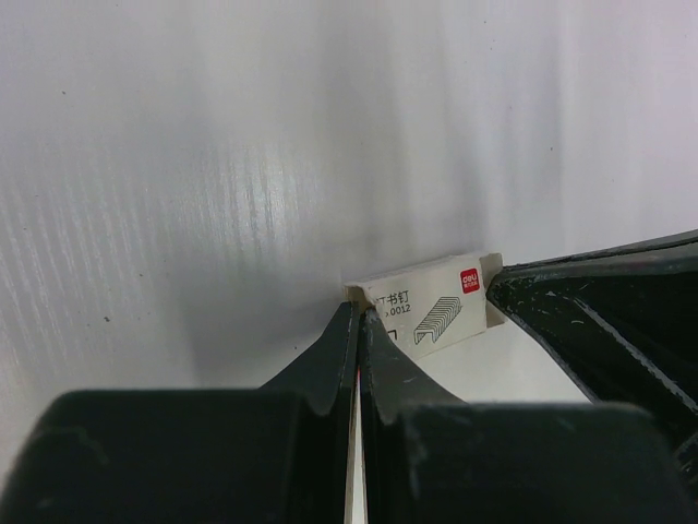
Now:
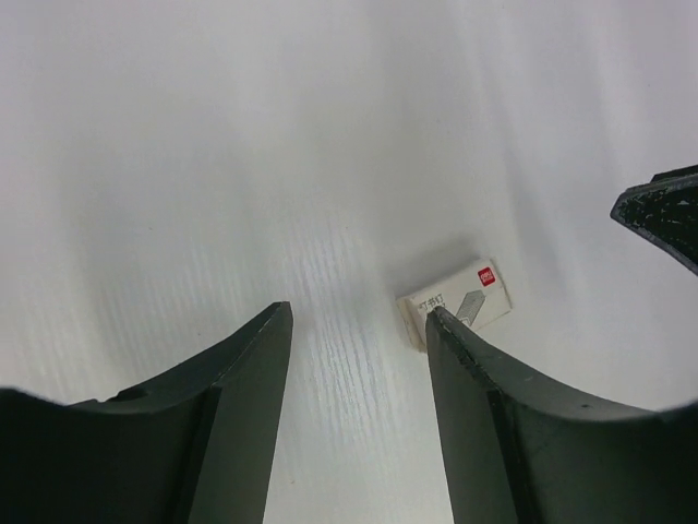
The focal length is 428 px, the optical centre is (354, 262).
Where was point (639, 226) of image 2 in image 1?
moved
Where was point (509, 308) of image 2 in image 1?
moved
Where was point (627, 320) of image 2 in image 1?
hidden
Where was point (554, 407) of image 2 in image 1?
on the gripper
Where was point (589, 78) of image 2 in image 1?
[637, 16]
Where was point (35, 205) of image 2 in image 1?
out of view
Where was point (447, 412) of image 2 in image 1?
on the gripper
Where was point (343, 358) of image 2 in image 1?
hidden
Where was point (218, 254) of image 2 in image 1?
[182, 158]
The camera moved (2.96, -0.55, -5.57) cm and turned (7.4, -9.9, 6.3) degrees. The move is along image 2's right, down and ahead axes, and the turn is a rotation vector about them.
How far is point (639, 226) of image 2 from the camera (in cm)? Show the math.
In image 1: it moved, so can't triangulate
Depth by eye ≈ 17.4 cm
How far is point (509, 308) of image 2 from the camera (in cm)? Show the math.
In image 1: it moved, so can't triangulate
Depth by eye ≈ 22.5 cm
